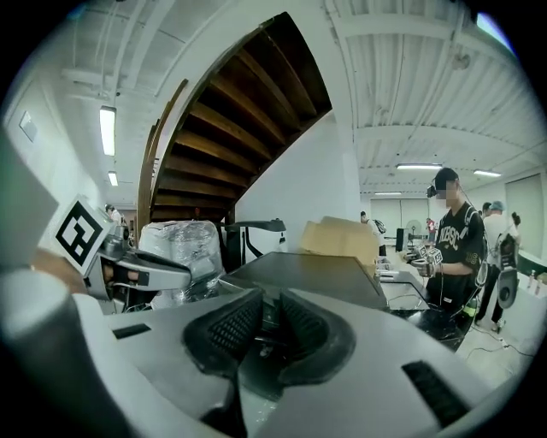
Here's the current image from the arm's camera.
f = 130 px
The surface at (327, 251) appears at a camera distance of 2.7 feet.
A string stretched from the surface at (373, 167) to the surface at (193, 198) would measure 14.1 feet.
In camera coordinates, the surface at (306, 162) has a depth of 4.9 feet.
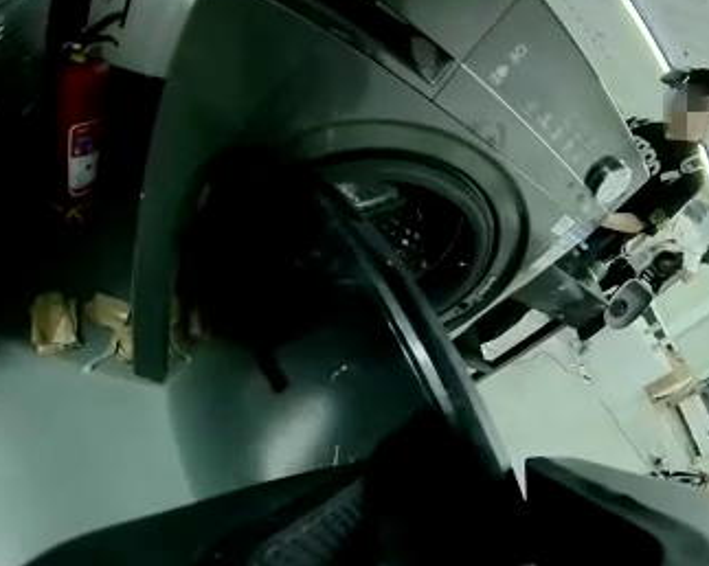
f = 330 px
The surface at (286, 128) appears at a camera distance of 0.9 feet.
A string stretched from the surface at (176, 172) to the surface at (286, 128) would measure 0.4 feet.
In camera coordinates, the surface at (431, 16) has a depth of 0.7 feet.
